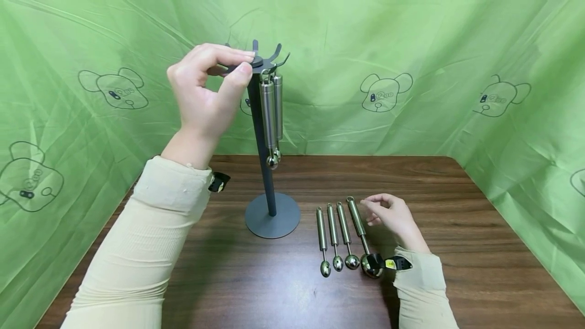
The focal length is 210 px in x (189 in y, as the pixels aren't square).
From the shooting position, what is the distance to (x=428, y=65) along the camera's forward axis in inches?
18.59

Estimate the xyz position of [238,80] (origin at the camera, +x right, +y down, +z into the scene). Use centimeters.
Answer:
(-4.9, -8.2, 18.7)

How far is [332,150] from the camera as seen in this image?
0.684 meters

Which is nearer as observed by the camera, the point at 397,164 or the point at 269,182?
the point at 269,182

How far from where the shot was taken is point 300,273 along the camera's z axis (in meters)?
0.442

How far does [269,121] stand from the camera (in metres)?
0.273

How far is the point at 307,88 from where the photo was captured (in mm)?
492

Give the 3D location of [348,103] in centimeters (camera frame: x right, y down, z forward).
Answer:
(13.7, -16.9, 53.8)

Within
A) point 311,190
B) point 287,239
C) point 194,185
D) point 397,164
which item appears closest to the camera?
point 194,185

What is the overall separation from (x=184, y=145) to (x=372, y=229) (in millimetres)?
498

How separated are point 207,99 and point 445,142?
735 millimetres

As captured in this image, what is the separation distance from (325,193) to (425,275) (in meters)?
0.300

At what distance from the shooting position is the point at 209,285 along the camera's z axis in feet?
1.375

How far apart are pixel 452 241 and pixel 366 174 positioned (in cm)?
26.8

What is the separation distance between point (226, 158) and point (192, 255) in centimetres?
33.1

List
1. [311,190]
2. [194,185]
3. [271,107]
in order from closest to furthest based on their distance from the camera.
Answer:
[194,185] < [271,107] < [311,190]

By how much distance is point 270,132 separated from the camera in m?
0.287

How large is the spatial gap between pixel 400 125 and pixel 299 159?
0.317m

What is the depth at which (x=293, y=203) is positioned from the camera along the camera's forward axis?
0.564 meters

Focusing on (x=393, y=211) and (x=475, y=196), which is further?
(x=475, y=196)

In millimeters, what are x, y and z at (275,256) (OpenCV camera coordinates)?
(-40, 225, 465)

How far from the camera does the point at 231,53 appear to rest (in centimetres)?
21.4

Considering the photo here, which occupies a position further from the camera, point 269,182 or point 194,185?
point 269,182
